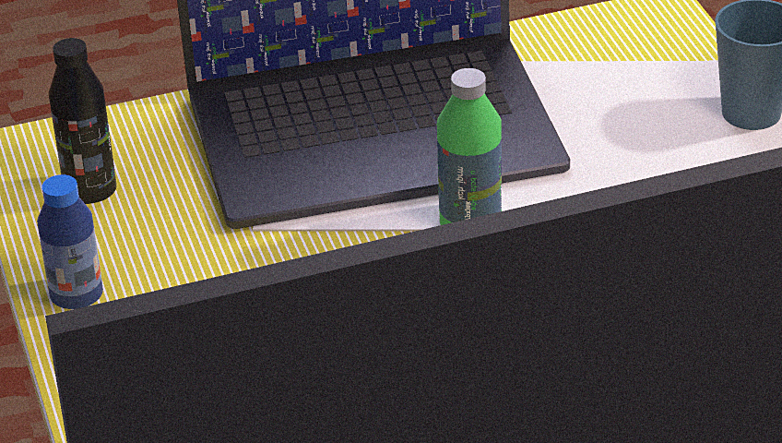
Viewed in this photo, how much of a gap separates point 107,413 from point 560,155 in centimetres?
74.6

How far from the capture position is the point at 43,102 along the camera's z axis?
3.688m

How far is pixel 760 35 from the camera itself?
215.4 centimetres

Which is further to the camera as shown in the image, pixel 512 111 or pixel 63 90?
pixel 512 111

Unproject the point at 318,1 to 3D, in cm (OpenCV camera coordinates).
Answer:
(-7.1, -21.6, 219.5)

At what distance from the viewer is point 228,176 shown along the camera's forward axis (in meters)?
2.100

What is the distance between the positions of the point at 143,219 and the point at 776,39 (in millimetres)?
628

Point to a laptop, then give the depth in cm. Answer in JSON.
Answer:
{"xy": [348, 100], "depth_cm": 218.9}

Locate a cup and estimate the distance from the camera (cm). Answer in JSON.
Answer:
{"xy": [750, 63], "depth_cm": 209.2}

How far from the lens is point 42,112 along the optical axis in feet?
12.031

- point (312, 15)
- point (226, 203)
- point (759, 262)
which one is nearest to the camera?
point (759, 262)

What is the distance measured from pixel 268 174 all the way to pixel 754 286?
2.083 ft

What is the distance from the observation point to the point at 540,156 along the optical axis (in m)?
2.108

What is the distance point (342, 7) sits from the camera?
2.204m

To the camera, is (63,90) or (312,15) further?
(312,15)

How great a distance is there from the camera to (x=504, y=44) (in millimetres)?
2257

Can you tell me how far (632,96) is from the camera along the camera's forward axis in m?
2.200

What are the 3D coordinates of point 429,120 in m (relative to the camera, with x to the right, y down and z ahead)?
(0.037, -0.097, 2.158)

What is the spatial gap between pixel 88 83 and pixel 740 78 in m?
0.609
